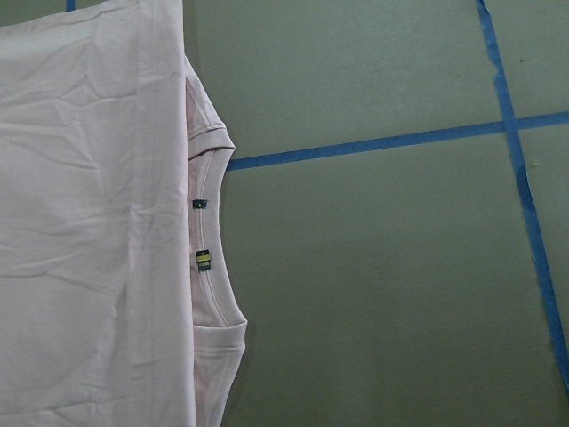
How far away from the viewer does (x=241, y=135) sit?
1.241 feet

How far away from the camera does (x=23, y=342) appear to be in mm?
359

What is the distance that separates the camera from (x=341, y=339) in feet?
1.098

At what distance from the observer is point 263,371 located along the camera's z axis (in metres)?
0.337

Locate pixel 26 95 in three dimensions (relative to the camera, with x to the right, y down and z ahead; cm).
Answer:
(-26.0, -11.7, 41.0)

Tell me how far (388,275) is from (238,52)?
250 mm

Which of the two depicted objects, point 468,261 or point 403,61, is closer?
point 468,261

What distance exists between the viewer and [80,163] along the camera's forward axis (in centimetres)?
38.8

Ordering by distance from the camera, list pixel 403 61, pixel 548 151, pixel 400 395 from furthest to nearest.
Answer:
pixel 403 61 > pixel 548 151 > pixel 400 395

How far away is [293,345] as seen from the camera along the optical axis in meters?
0.338

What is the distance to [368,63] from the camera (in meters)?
0.378

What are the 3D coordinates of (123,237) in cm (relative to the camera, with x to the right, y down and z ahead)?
(-14.5, 2.2, 36.8)

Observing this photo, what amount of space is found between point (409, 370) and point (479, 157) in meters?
0.186

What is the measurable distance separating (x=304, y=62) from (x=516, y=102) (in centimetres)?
19.1

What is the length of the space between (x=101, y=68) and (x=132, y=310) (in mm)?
239

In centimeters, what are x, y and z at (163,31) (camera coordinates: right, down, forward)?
(-12.1, -17.9, 40.7)

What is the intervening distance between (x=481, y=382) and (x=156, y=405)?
260mm

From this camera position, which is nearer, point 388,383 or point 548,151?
point 388,383

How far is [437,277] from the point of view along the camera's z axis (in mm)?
335

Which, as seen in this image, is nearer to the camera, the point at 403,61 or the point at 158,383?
the point at 158,383

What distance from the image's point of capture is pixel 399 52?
0.376 metres

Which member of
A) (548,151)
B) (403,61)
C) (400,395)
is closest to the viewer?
(400,395)

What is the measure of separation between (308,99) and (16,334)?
1.098 feet
